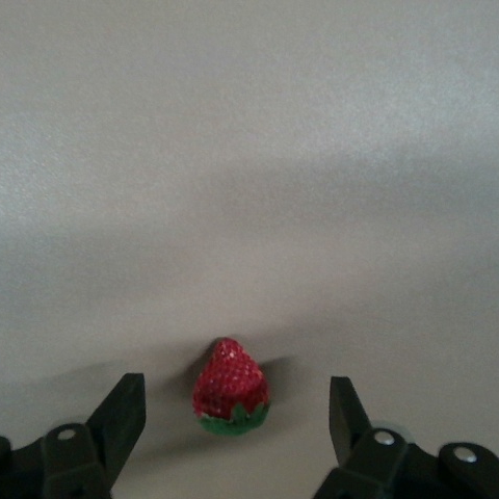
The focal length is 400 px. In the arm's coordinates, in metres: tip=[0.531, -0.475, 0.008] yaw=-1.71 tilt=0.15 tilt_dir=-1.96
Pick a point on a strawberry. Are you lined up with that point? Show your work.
Strawberry: at (229, 388)
Spot straight below the gripper: (236, 406)
Offset right in the picture ≈ -0.003 m
Offset up in the picture ≈ 0.012 m
Picture right, in the arm's axes = (cos(yaw), sin(yaw)) = (cos(-1.71), sin(-1.71)) = (-0.139, -0.990)
Picture up, in the arm's axes = (-sin(yaw), cos(yaw)) = (0.990, -0.139)
Move = offset right * picture right + offset up * picture up = -0.003 * (-0.139, -0.990) + 0.012 * (0.990, -0.139) = (0.012, 0.001) m
Target = tip + move = (0.531, -0.475) + (0.012, 0.001) = (0.543, -0.474) m
Distance to move = sqrt(0.012^2 + 0.001^2) = 0.012 m
Lined up (within 0.02 m)? 0.012 < 0.02, so yes
